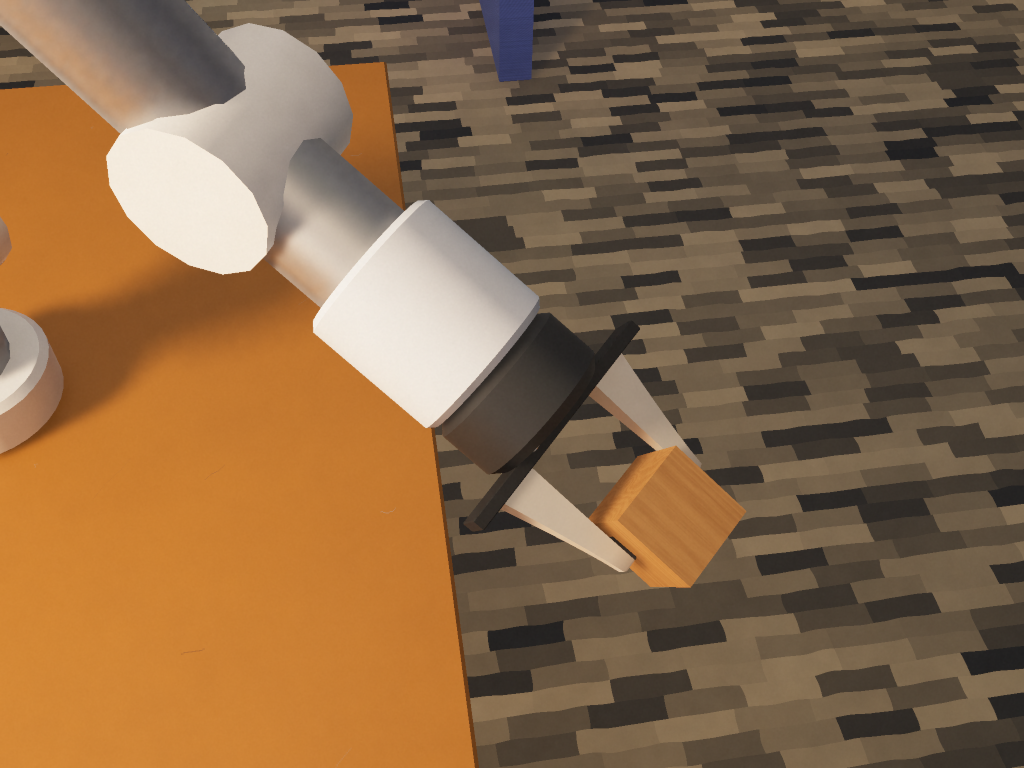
Prompt: Range to the block located at 668,517?
[1] 38 inches [2] 17 inches [3] 180 inches [4] 82 inches
Response: 2

Prompt: Checking: how far is pixel 296,28 from the block located at 668,517?
[1] 655 inches [2] 327 inches [3] 81 inches [4] 163 inches
Response: 3

Prompt: For this photo, is pixel 296,28 or pixel 575,319 closer to the camera?
[1] pixel 575,319 [2] pixel 296,28
Response: 1

Prompt: Looking at this photo, is pixel 10,161 farther from the camera than pixel 153,501?
[1] No [2] Yes
Response: 2

Prompt: Checking: how far is pixel 553,479 from my camera right now?
[1] 31 inches [2] 16 inches [3] 60 inches
Response: 3

Prompt: Give me the range from the camera to pixel 664,469.
[1] 2 inches [2] 17 inches [3] 4 inches [4] 8 inches
Response: 2

